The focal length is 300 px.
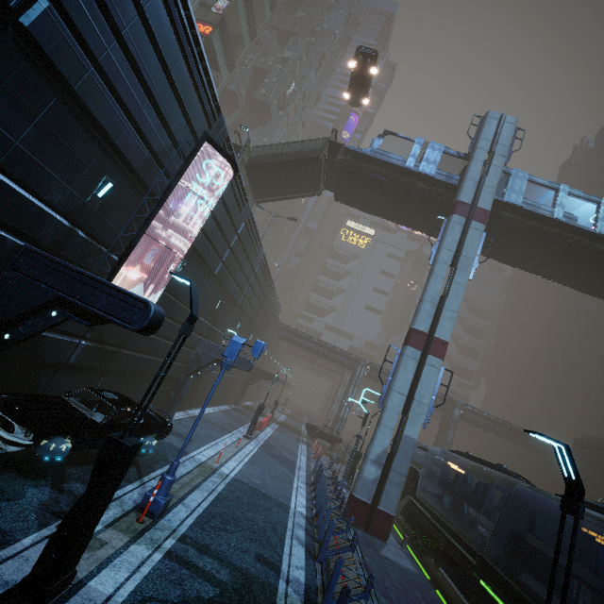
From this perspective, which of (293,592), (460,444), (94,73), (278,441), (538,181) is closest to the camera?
(94,73)

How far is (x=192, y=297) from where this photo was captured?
6.19 meters

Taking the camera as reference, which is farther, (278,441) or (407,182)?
(278,441)

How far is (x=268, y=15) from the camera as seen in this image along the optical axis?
132ft

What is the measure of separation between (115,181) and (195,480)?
10.6 metres

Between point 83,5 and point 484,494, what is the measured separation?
19472mm

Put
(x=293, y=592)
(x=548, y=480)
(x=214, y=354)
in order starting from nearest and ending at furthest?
(x=293, y=592) < (x=214, y=354) < (x=548, y=480)

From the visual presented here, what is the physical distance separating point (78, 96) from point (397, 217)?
22.1 m

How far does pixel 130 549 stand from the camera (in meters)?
6.67

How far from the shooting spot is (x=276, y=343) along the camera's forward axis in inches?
1838

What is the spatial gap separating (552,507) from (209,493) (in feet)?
39.1

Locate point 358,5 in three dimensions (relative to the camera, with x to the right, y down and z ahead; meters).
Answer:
(12.41, -65.60, 66.75)

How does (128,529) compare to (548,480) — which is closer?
(128,529)

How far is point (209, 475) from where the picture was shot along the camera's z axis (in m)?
12.5

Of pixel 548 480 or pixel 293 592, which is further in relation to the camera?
pixel 548 480

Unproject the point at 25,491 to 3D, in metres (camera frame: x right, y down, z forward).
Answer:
(-6.32, 4.32, 6.89)

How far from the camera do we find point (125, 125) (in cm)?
816

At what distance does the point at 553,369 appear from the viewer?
6147cm

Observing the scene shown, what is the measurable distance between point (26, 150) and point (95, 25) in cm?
311

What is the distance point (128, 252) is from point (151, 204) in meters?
2.11

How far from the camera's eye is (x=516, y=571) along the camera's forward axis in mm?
9828

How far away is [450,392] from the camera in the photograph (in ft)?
261

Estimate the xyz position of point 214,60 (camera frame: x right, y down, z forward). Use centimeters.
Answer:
(-996, -2752, 3447)
